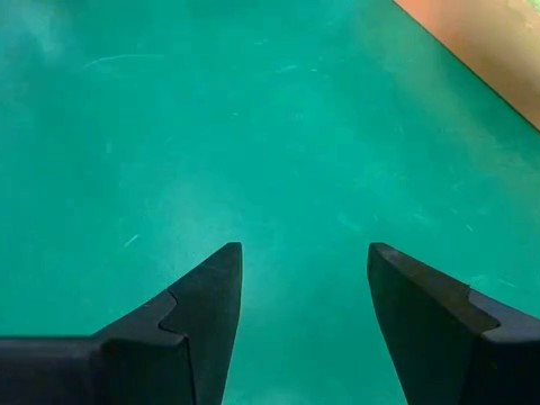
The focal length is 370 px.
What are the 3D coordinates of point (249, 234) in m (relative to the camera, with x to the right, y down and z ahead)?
(-0.013, 0.020, 0.234)

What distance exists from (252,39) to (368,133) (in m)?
0.12

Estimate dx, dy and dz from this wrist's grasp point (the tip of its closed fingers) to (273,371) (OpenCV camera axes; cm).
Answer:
(-1.1, 7.8, 9.8)

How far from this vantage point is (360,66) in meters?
0.26

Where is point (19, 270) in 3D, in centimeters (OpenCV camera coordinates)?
(-16.6, 4.5, 24.6)

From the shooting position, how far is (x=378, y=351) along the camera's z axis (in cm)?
20.3

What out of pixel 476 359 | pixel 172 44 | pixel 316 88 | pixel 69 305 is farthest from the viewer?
pixel 172 44

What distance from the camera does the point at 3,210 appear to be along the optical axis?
26.2 centimetres

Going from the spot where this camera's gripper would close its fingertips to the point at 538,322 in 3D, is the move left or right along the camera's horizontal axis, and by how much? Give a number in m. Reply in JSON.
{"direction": "right", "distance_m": 0.034}

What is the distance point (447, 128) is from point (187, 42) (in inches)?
8.10

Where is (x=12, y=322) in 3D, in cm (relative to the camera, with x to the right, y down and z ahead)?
(-16.3, 7.6, 23.5)

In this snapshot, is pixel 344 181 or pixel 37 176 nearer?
pixel 344 181

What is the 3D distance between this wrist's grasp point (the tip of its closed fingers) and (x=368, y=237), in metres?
0.12

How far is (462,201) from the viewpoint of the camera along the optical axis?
0.22 meters

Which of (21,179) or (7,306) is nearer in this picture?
(7,306)

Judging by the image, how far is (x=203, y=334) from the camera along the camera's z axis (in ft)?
0.22

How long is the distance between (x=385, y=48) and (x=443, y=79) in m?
0.05

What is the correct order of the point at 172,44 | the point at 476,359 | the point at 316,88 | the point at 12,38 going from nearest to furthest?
the point at 476,359, the point at 316,88, the point at 172,44, the point at 12,38

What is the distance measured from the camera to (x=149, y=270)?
0.23 m

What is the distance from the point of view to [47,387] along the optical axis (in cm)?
3.8

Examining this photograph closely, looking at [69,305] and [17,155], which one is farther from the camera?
[17,155]

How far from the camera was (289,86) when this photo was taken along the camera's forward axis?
10.45 inches

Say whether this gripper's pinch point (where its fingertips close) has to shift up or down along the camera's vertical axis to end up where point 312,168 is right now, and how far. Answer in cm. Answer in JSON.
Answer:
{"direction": "up", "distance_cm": 4.1}

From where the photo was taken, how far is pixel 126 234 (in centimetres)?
24.4

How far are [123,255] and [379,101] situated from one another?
202 millimetres

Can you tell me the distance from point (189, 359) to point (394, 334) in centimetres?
5.7

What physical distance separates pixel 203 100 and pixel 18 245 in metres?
0.16
